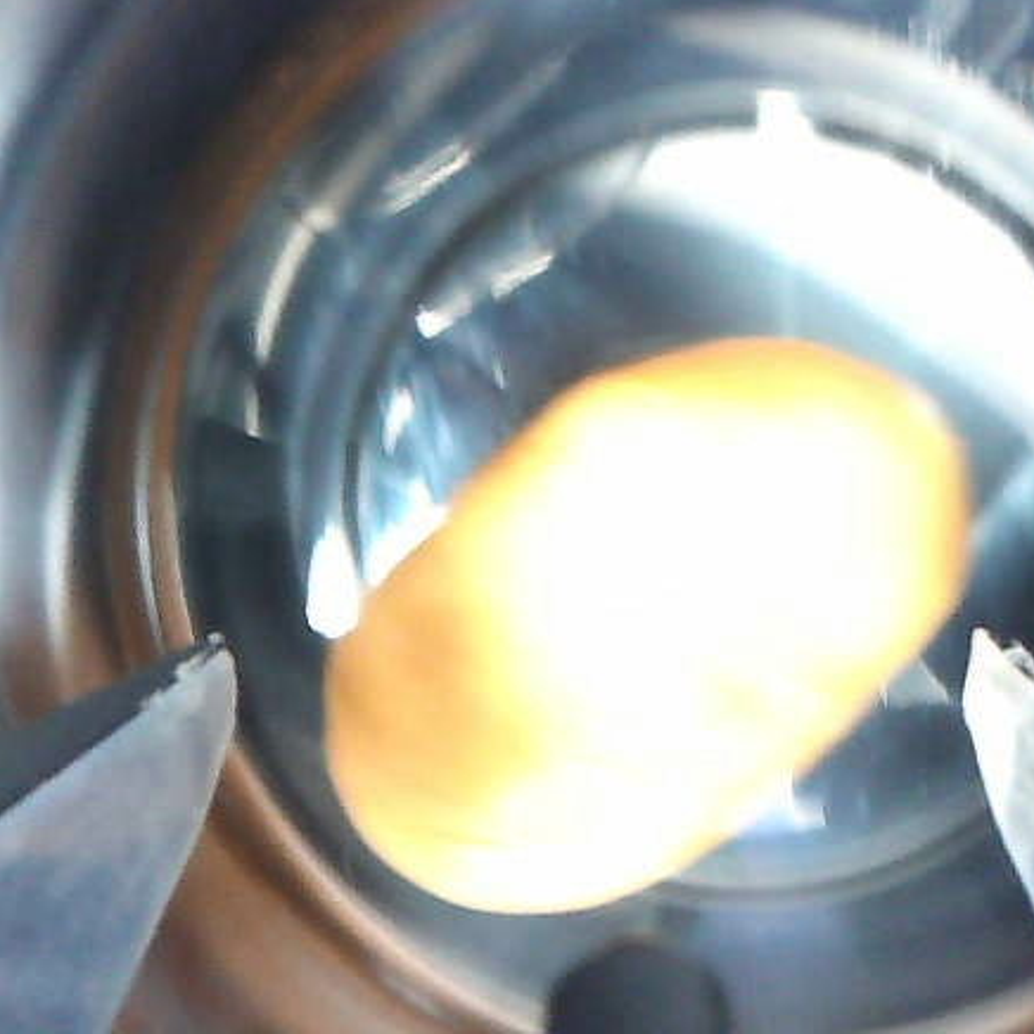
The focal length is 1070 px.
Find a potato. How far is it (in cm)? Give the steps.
Position in the image: (686, 577)
Edges: (395, 866), (887, 375)
Span in pixels = √((887 - 395)² + (866 - 375)²) = 695 px
True span ≈ 8.1 cm
Distance = focal length × true span / span in pixels = 1070 × 8.1 / 695 = 12.5 cm
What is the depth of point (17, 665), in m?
0.150
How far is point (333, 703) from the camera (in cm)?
11.3
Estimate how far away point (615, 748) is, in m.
0.123
